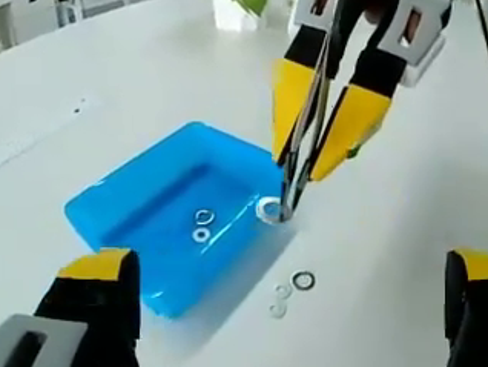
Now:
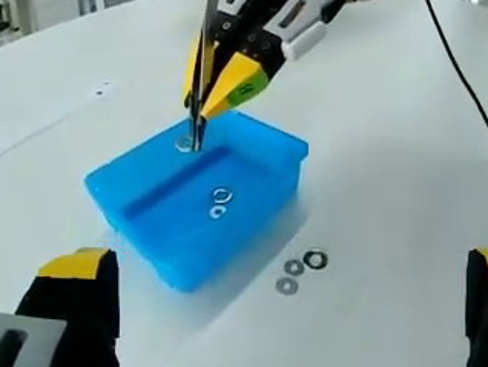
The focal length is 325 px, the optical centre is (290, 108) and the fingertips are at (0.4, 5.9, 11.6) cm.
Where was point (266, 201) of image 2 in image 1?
[249, 221]
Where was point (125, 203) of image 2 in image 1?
[106, 229]
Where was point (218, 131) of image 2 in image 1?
[195, 147]
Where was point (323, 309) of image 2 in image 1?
[311, 330]
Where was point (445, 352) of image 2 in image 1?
[434, 365]
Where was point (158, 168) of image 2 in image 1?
[138, 190]
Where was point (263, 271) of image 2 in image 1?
[251, 294]
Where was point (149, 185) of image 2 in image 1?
[129, 208]
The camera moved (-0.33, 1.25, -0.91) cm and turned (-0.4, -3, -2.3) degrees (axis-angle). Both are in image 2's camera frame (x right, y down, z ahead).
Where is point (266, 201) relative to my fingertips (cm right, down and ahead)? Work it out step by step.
In image 1: (249, 221)
Lens distortion: too large to triangulate
Depth ~ 25.7 cm
Right of the camera ~ -2.0 cm
Down from the camera ~ 7.6 cm
From the fingertips = (right, down, depth) - fingertips = (-2.0, 7.6, 25.7) - (0.4, 5.9, 11.6) = (-2.4, 1.7, 14.1) cm
Would the fingertips close on that exact spot? no
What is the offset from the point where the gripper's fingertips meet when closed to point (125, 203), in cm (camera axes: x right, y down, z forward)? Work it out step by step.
In image 1: (106, 229)
Lens distortion: too large to triangulate
Depth ~ 26.0 cm
Right of the camera ~ -15.1 cm
Down from the camera ~ 8.7 cm
From the fingertips = (right, down, depth) - fingertips = (-15.1, 8.7, 26.0) - (0.4, 5.9, 11.6) = (-15.5, 2.8, 14.4) cm
Would the fingertips close on that exact spot? no
